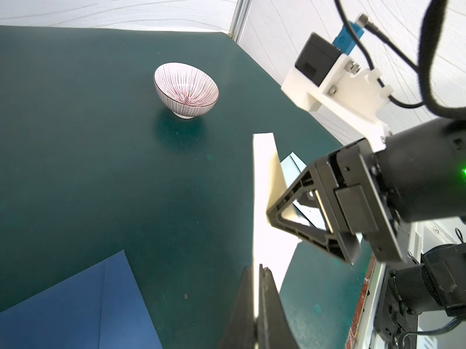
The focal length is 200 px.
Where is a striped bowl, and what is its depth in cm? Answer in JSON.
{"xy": [186, 89], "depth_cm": 39.5}
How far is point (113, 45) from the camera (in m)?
0.413
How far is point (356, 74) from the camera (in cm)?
13.7
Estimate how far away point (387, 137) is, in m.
0.125
